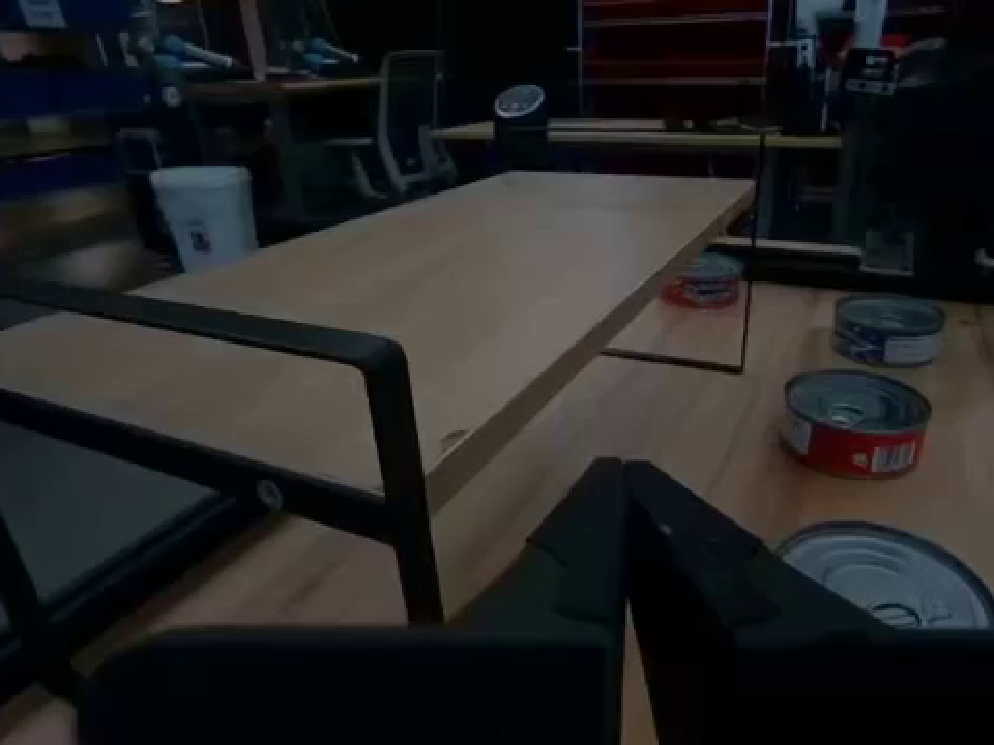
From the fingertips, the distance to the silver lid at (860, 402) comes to 34.1 cm.
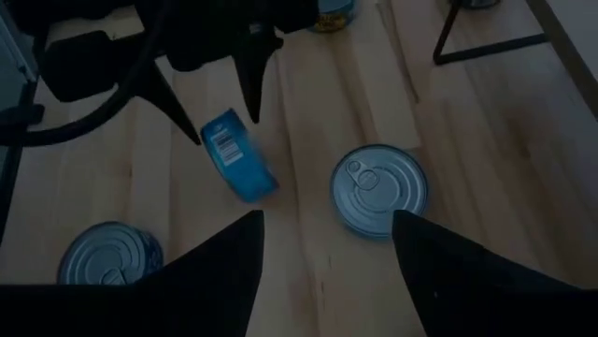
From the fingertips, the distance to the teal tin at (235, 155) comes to 14.9 cm.
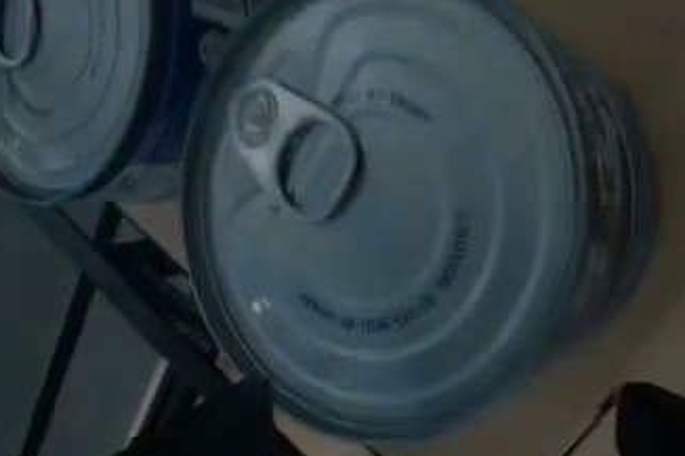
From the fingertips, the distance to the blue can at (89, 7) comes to 11.8 cm.
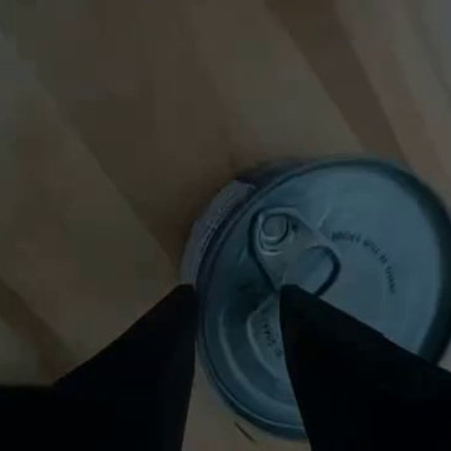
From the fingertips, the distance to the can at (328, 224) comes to 3.5 cm.
